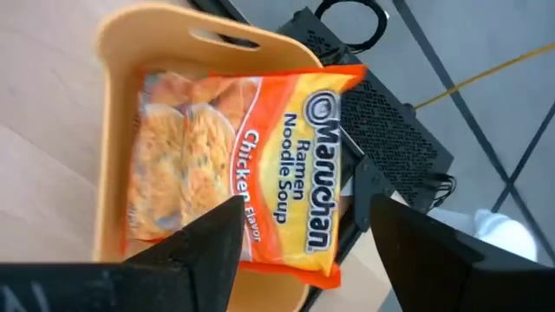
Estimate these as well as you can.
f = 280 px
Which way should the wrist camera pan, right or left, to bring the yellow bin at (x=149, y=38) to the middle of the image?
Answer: left
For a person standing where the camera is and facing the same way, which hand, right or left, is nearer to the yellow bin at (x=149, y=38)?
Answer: left
